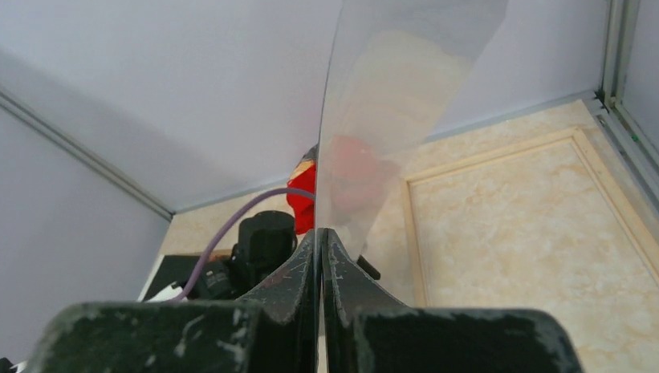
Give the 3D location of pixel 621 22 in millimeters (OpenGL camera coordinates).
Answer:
(482, 270, -564)

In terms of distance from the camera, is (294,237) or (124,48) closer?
(294,237)

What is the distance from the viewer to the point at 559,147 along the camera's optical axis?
62.8 cm

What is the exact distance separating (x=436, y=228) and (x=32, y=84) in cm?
93.7

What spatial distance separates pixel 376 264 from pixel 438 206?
0.165m

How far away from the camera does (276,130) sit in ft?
2.765

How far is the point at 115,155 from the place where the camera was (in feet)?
3.095

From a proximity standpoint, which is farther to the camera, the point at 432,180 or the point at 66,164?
the point at 66,164

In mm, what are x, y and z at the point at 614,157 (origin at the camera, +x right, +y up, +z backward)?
(477, 48, -572)

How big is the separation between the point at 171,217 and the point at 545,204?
1.038 metres

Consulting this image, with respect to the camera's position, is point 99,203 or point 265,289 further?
point 99,203

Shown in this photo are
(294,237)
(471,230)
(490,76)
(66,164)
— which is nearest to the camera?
(294,237)

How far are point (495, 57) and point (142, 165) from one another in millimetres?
918

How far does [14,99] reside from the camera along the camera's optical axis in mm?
811

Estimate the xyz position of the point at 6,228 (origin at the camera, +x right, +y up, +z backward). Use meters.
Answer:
(-0.706, -0.091, -0.752)

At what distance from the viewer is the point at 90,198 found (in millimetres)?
930

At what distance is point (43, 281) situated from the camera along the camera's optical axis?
31.08 inches

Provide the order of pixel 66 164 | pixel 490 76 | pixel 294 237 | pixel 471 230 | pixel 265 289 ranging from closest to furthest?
pixel 265 289 < pixel 294 237 < pixel 471 230 < pixel 490 76 < pixel 66 164

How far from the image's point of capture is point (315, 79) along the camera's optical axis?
2.381ft

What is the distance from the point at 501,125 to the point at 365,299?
74.7cm

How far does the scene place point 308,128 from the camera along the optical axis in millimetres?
829

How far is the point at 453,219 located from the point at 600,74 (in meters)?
0.406

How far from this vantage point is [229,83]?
74.9cm
